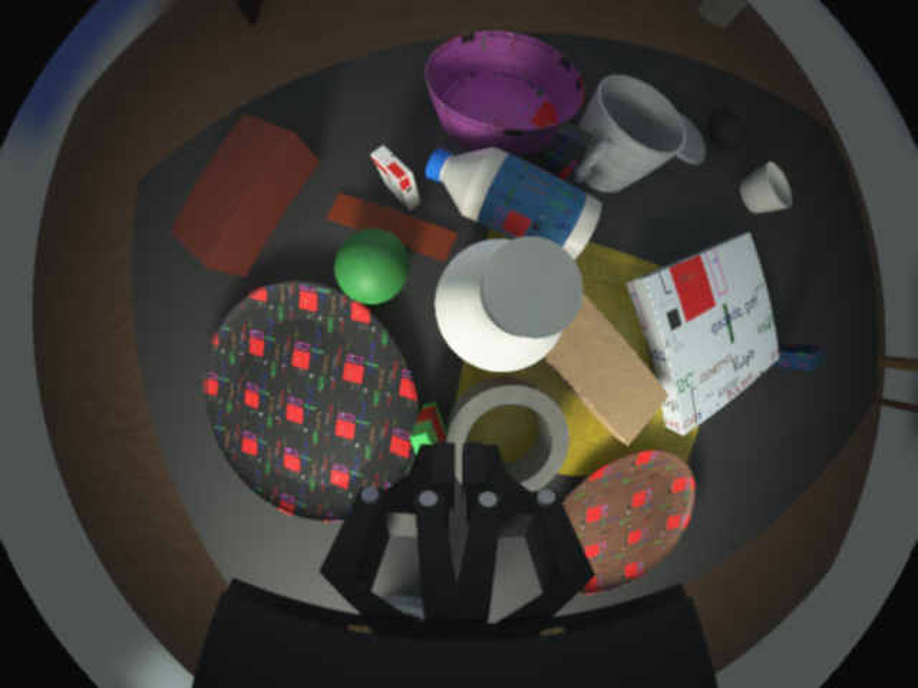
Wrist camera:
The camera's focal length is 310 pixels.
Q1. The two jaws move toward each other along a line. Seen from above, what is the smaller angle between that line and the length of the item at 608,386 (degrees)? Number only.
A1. 43

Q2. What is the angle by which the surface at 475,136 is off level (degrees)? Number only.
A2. 81

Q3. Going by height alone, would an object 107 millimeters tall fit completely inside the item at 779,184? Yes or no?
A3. No.

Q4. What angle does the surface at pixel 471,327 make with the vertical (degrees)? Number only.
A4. 26

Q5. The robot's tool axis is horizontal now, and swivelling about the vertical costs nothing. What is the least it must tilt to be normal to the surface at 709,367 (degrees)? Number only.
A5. 90

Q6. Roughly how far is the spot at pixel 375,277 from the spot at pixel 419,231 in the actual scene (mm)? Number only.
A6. 82

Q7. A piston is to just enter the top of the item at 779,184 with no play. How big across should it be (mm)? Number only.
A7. 67

